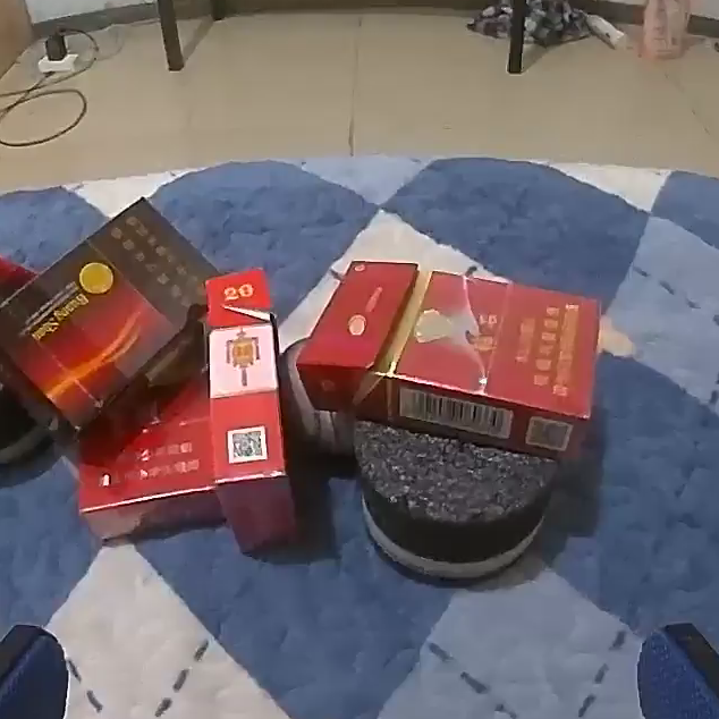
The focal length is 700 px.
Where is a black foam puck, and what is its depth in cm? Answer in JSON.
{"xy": [453, 512], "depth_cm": 21.9}
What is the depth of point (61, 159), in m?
1.290
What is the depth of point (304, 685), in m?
0.234
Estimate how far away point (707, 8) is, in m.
1.615
